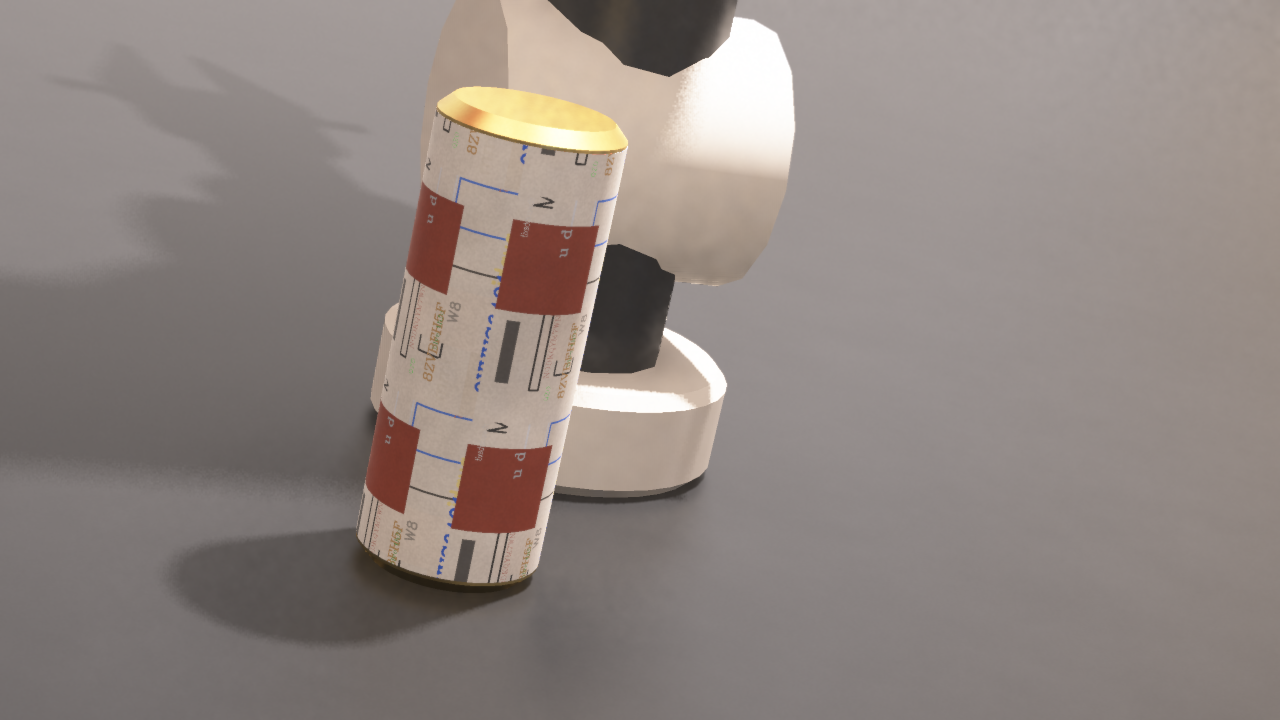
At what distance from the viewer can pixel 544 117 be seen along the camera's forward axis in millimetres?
628

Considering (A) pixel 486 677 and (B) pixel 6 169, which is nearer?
(A) pixel 486 677

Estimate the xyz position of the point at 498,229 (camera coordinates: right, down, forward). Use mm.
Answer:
(-37, -34, 620)

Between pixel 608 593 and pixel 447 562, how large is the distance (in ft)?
0.179

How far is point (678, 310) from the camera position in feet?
3.266

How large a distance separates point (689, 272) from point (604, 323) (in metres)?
0.034

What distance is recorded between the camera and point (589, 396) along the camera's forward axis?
0.739 meters

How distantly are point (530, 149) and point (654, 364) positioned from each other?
0.589ft

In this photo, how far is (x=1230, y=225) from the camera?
1.480 m

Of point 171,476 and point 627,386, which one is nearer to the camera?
point 171,476

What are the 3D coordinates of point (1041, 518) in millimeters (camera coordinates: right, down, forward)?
(142, 56, 829)

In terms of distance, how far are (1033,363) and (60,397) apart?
0.467 meters

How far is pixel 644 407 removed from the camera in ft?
2.445

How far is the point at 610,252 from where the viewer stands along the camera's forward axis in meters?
0.748

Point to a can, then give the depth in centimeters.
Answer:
[489, 337], 62.8 centimeters

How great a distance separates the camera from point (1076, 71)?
2059mm

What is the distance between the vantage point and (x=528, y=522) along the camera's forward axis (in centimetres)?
65.4
